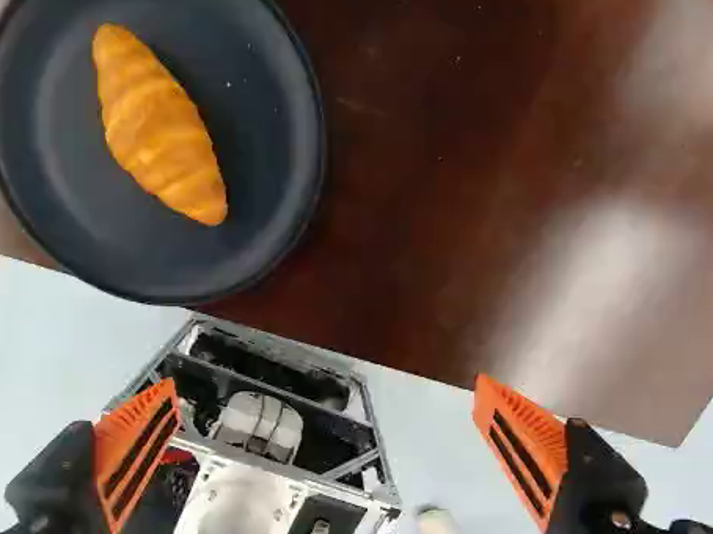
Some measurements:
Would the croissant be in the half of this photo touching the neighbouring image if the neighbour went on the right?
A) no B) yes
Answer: A) no
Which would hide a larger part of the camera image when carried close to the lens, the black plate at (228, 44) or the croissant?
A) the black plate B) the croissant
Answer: A) the black plate
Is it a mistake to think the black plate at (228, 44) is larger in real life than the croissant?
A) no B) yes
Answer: A) no
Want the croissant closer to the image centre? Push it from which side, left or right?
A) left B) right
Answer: A) left
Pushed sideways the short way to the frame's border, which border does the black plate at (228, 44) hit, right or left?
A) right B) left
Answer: B) left
